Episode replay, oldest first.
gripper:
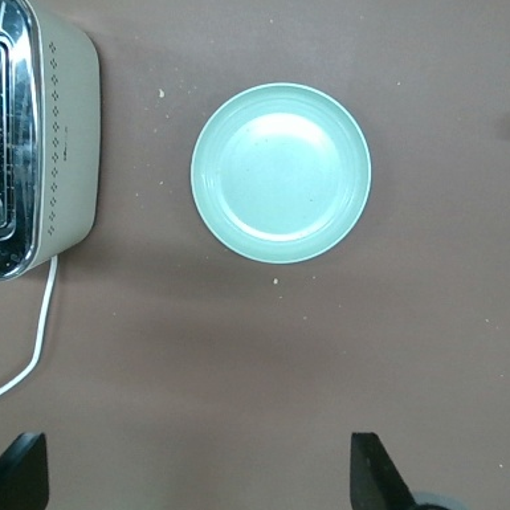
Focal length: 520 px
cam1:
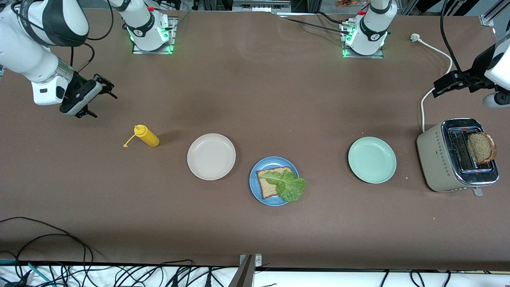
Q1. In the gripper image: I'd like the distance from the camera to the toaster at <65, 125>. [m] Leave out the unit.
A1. 0.470

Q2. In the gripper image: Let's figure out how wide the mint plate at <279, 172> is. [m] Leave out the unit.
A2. 0.201

